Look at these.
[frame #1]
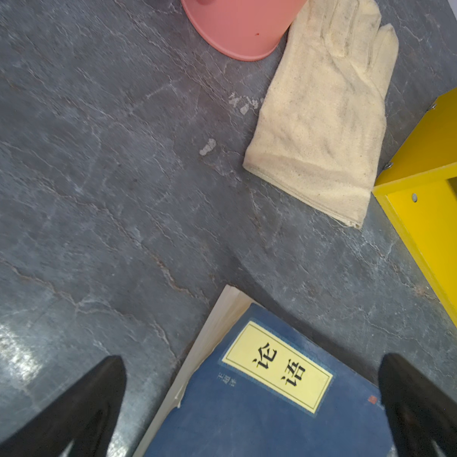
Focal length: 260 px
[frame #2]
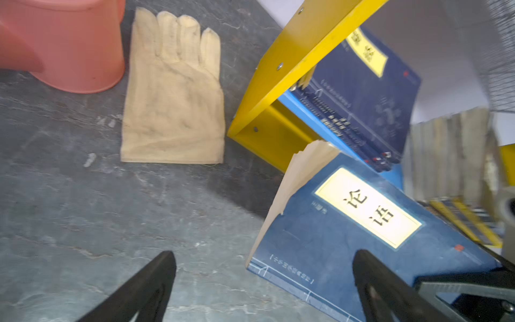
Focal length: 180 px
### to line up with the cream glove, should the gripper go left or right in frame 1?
right

